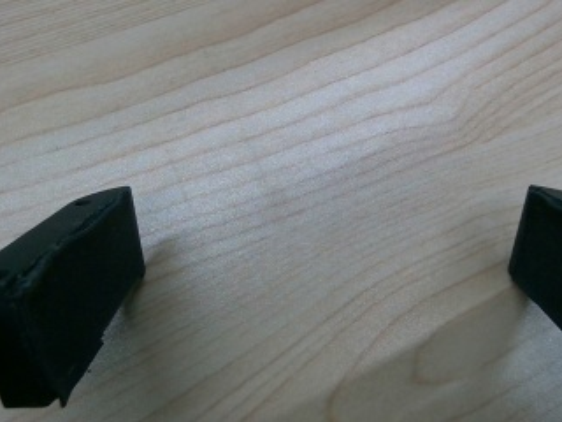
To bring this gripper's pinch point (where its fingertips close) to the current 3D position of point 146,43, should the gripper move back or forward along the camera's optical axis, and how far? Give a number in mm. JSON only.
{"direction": "forward", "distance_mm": 21}

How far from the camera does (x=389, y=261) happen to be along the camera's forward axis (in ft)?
0.333

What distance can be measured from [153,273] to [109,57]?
3.03 inches

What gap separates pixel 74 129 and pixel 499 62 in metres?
0.140

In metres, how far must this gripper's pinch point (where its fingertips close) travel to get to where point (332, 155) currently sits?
0.019

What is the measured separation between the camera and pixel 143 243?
0.345ft

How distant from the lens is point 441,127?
4.56 inches

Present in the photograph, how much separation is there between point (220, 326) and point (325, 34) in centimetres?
10.1

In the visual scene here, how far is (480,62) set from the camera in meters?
0.125

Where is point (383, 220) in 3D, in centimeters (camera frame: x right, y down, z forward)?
(2.9, 0.3, 10.6)

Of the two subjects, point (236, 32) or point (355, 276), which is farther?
point (236, 32)

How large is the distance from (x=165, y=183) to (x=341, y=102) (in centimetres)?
5.9

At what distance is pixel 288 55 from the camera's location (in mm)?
128

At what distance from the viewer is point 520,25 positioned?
131 mm

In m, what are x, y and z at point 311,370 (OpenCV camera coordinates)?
(0.008, 0.039, 0.092)

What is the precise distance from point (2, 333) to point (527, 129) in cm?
13.8

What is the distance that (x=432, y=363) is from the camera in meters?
0.092

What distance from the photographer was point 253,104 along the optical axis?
4.75 inches

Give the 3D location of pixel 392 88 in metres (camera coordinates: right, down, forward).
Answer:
(0.036, -0.040, 0.122)

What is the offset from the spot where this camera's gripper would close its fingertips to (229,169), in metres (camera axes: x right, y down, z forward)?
(-0.031, -0.014, 0.002)

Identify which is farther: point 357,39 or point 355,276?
point 357,39

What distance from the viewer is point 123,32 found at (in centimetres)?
13.4

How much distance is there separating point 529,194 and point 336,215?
0.155 ft

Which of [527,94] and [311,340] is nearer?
[311,340]

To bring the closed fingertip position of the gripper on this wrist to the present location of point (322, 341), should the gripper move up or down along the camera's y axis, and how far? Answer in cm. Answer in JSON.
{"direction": "down", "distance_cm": 3.1}
